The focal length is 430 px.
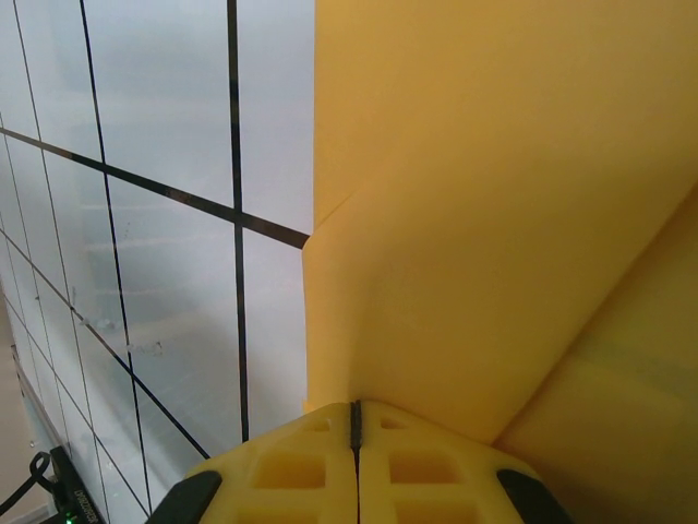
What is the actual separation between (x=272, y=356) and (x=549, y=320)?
0.249ft

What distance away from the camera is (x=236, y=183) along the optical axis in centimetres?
11.1

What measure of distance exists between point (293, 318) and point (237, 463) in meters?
0.044

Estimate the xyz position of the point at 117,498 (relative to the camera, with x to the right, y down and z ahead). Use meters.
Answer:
(-0.163, 0.163, 0.300)

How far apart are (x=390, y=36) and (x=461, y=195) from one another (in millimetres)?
28

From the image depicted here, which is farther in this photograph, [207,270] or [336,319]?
[207,270]

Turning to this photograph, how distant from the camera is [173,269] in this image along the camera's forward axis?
0.149 m

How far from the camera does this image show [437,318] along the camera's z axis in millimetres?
74

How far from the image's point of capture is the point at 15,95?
0.256 m

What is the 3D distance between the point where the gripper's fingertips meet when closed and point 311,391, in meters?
0.016

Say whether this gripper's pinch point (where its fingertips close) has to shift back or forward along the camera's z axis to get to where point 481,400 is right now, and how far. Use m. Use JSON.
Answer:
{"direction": "back", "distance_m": 0.021}

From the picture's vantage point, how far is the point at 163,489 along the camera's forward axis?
21.7 cm

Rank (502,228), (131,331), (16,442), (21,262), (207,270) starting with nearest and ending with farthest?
(502,228) < (207,270) < (131,331) < (21,262) < (16,442)

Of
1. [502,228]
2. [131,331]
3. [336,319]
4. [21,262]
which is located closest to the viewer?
[502,228]

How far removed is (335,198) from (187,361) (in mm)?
105

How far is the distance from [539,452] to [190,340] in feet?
0.399

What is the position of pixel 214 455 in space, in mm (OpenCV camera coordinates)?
(-50, 71, 160)

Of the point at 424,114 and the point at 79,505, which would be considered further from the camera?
the point at 79,505

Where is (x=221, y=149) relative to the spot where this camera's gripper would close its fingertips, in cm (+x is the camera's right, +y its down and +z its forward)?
(-3.5, -6.5, 1.9)

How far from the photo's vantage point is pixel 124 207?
0.557 ft

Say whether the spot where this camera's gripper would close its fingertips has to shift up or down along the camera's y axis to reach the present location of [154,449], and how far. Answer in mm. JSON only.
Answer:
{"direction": "down", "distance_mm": 57}

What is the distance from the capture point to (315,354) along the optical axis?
99 millimetres

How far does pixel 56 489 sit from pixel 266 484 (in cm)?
48.2

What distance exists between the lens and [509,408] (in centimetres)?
6.9

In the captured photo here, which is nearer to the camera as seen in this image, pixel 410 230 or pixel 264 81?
pixel 410 230

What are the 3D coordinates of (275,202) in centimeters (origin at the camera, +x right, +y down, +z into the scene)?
(-1.7, -1.5, 10.1)

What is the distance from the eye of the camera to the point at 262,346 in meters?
0.119
